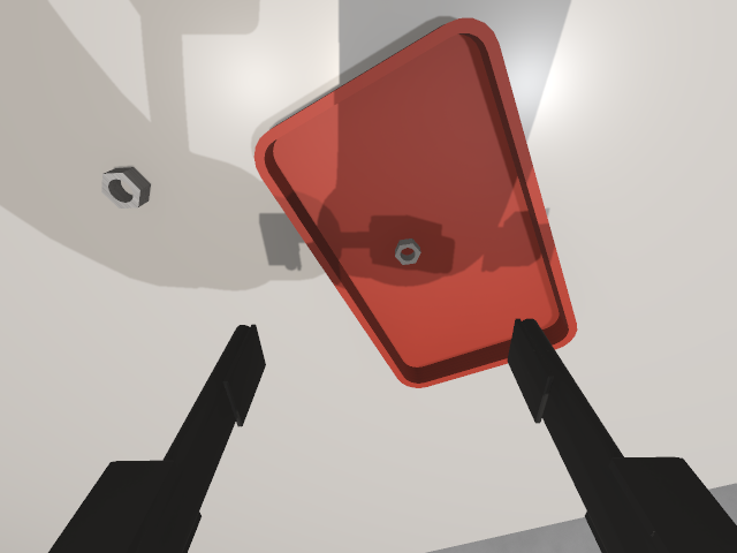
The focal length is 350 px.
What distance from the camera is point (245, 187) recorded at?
0.195 meters

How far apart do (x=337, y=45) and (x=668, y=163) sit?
0.169m

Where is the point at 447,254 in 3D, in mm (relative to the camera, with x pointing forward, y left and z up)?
(207, -46, 13)

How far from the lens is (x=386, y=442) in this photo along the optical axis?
31.7 centimetres

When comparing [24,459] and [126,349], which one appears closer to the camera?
[126,349]

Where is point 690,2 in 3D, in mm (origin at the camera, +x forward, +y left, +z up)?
(142, -129, 110)

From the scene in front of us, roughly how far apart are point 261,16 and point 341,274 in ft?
0.419

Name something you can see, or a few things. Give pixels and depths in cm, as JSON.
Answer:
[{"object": "nut", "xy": [407, 257], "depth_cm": 20.6}, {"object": "tray", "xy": [432, 190], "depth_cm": 18.7}]

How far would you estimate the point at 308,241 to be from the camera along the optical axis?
7.51 inches

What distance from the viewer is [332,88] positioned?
0.545 feet

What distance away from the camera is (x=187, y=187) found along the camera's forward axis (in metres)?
0.197

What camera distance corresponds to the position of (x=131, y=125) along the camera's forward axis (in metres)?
0.180

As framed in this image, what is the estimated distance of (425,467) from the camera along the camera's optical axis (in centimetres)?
33.4

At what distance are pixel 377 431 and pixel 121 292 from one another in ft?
0.737

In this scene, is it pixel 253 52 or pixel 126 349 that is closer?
pixel 253 52

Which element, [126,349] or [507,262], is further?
[126,349]

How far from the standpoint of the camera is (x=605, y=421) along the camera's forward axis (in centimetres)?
28.4

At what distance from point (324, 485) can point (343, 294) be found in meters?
0.257
